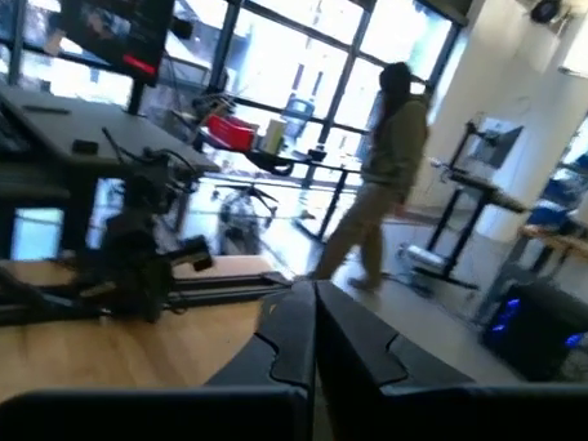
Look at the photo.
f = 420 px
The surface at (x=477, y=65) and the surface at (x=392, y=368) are 552.9 centimeters apart.
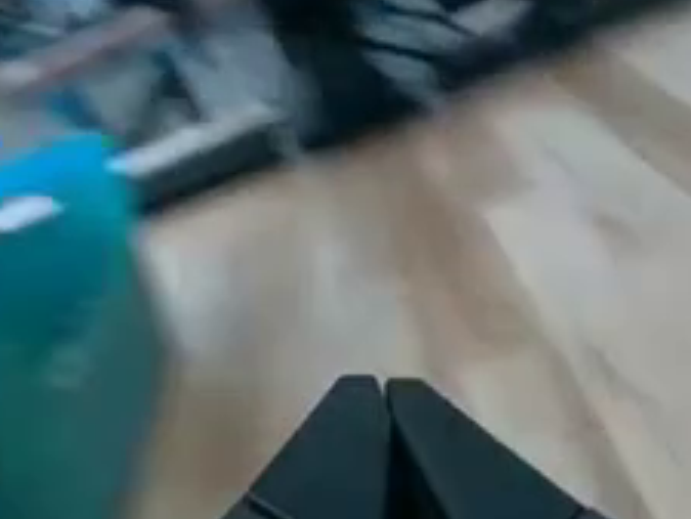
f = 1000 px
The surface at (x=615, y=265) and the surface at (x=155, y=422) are 24.2 centimeters apart.
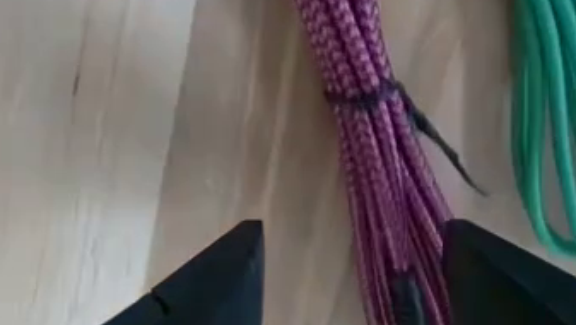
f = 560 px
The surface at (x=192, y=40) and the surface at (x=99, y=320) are 7.1 centimeters apart.
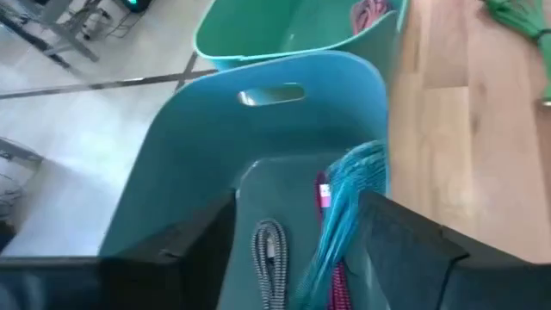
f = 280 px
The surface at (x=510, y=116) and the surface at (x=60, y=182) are 257.3 centimeters apart.
